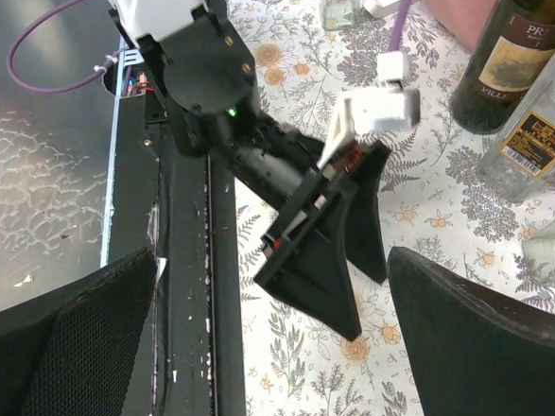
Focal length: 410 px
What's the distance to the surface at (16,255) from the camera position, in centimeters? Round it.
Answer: Roughly 49 centimeters.
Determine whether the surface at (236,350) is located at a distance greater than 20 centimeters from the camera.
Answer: Yes.
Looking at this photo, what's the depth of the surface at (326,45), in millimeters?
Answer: Roughly 571 millimeters.
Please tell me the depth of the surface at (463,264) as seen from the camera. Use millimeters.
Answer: Roughly 438 millimeters.
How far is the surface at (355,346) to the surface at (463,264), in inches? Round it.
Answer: Roughly 6 inches.
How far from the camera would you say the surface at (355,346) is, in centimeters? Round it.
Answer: Roughly 42 centimeters.
